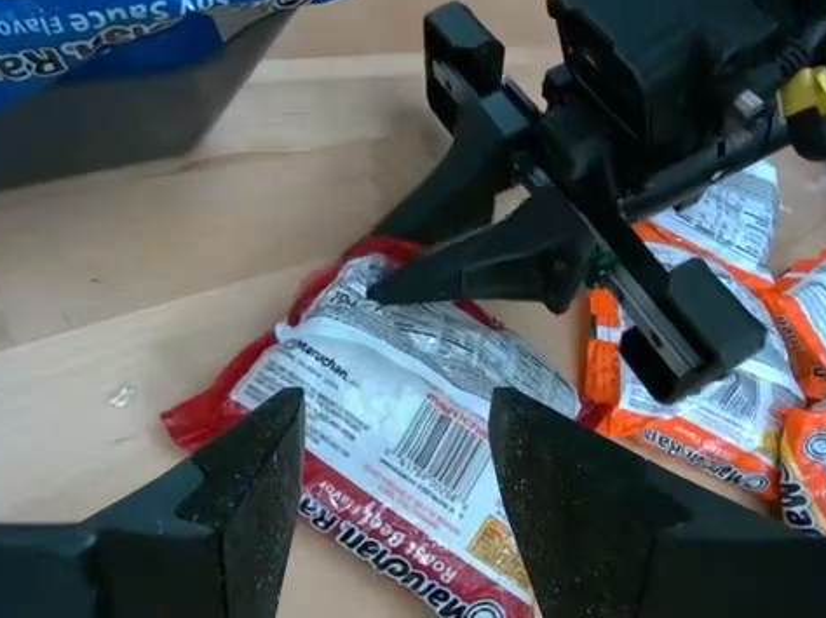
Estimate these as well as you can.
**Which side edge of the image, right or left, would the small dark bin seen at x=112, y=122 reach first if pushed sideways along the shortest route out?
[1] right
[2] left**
2

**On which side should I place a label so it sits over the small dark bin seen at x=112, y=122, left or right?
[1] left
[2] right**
1

